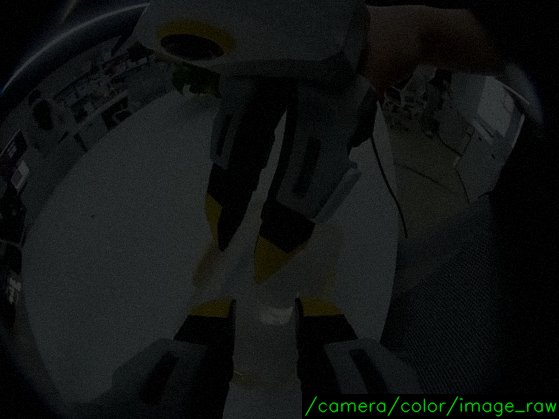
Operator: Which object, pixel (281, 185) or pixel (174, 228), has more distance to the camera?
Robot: pixel (174, 228)
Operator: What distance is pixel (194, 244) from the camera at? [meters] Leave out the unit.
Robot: 0.248
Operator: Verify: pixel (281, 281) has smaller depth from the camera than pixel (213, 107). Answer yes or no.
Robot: Yes.
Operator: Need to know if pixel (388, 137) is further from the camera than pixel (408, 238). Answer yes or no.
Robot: Yes.
